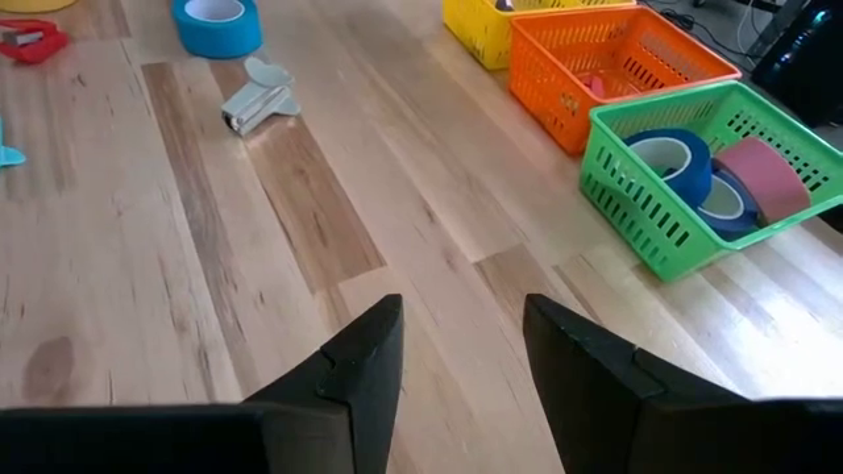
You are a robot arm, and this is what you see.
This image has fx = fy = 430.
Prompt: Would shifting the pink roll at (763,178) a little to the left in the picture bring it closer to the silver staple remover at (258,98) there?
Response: Yes.

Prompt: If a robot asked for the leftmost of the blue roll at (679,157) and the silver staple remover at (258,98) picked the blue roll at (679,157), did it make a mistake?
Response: Yes.

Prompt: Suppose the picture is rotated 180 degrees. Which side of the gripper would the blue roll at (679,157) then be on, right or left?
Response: Left.

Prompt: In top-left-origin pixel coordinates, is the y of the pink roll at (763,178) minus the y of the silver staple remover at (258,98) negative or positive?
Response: Positive.

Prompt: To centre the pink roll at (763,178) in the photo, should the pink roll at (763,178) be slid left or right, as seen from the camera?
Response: Left.

